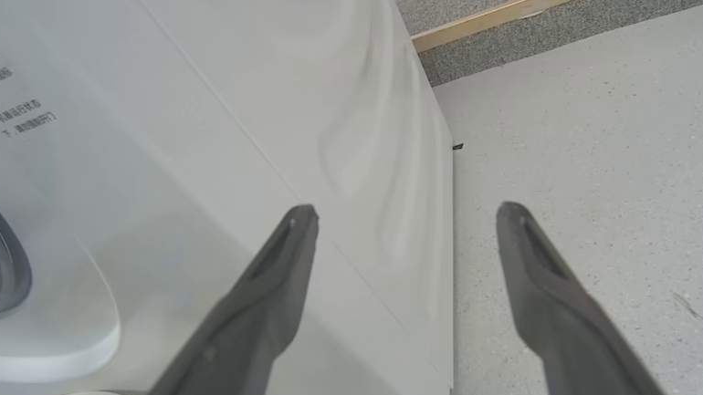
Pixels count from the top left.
point (113,252) camera depth: 9.7 inches.
point (224,53) camera distance: 9.1 inches.
point (212,277) camera depth: 10.0 inches.
